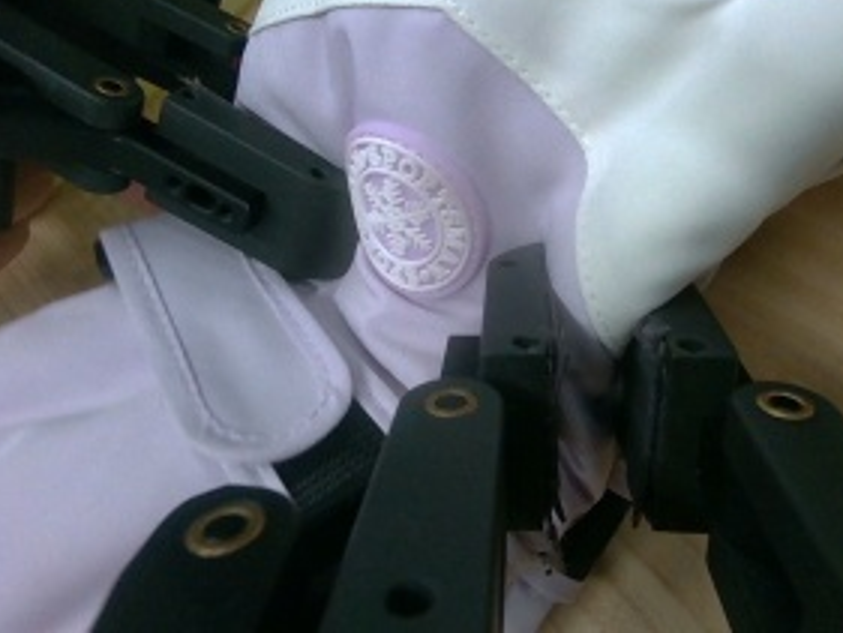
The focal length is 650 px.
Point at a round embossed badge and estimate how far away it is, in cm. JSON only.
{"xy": [415, 217], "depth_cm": 10.0}
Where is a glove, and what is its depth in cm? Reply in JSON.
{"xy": [583, 85], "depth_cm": 8.7}
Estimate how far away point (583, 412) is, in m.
0.094
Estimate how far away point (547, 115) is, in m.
0.090
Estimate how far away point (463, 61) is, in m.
0.089
